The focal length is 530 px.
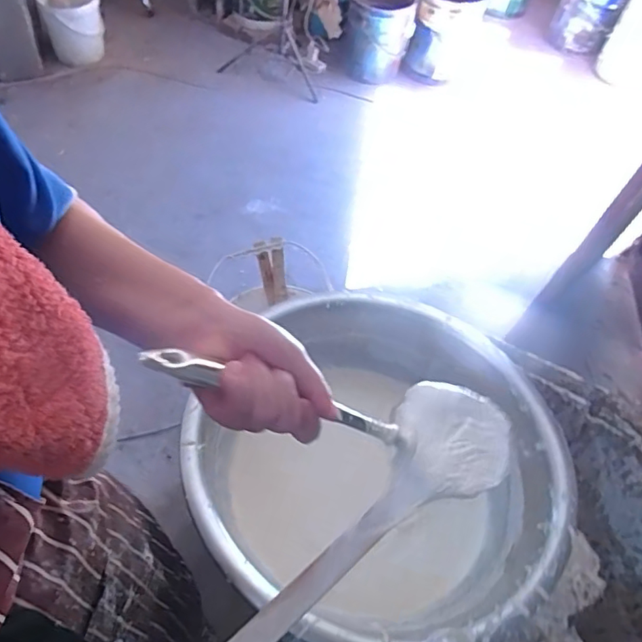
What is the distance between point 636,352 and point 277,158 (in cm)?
156.9

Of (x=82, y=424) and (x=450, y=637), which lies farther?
(x=450, y=637)

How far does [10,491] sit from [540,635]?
0.763 meters

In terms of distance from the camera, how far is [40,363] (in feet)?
0.680

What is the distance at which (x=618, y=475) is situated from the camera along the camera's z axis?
0.935m

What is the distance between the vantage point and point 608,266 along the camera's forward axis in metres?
2.224

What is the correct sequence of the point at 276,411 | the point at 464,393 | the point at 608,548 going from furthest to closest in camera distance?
the point at 608,548 > the point at 464,393 > the point at 276,411

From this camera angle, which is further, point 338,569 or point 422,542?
point 422,542

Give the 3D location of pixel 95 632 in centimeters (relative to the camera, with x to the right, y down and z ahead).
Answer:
(-19.0, 26.4, 41.3)

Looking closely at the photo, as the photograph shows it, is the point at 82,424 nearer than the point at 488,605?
Yes

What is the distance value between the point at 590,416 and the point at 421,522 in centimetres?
33.8

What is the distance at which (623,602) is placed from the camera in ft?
3.182

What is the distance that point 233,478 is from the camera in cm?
77.2

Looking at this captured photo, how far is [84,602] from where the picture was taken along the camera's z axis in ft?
1.318

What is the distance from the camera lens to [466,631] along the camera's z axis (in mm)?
585

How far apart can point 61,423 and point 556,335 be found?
2174 millimetres

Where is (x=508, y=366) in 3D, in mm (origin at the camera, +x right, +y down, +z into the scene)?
(274, 74, 827)

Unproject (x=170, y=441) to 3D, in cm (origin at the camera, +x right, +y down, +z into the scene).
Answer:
(-44.0, 35.7, 148.4)

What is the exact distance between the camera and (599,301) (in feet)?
7.070

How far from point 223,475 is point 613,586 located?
74.5 centimetres

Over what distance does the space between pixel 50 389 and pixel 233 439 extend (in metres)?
0.595

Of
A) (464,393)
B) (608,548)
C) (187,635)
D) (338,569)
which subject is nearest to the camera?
(338,569)

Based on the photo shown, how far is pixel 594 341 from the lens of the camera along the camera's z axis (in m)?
2.073
